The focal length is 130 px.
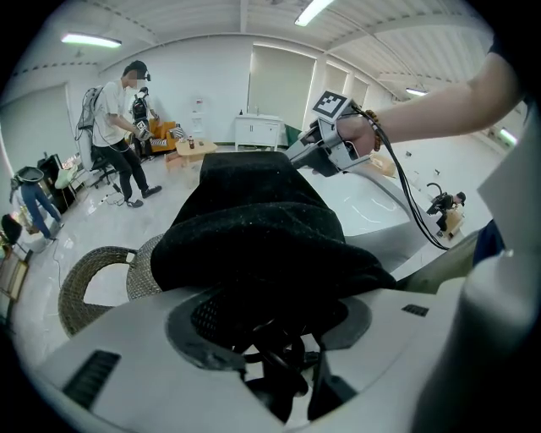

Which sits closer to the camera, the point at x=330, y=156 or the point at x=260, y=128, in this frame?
point at x=330, y=156
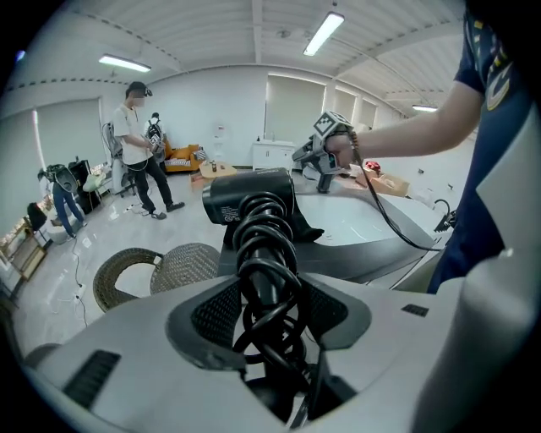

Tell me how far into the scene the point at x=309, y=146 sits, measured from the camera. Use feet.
1.1
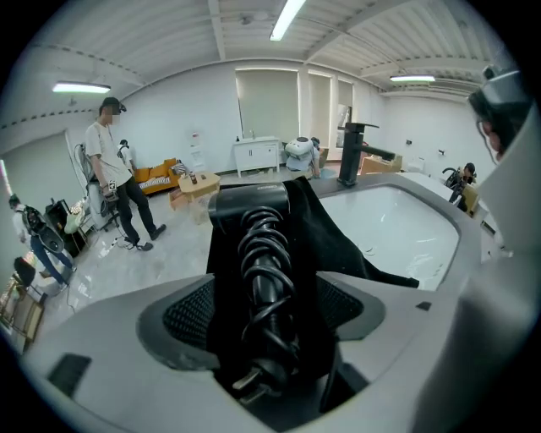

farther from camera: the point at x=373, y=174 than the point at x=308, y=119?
no
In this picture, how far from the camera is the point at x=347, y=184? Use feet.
1.2
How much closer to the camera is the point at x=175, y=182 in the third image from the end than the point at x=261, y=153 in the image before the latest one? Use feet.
4.3
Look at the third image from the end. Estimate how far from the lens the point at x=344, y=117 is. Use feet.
0.6
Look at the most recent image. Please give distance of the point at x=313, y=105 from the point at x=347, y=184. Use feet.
13.0
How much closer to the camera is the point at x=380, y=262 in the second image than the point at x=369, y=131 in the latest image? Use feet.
9.9
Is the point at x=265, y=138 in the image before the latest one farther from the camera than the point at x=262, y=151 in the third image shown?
yes
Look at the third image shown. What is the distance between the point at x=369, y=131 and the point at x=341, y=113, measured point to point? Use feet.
4.1
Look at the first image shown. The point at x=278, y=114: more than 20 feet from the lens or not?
no
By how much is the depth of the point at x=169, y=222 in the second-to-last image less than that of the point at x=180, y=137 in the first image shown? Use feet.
3.3
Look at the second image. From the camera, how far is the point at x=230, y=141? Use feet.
10.2
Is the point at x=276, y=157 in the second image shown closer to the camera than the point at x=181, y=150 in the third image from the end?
no
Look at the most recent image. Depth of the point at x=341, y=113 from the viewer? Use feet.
10.3
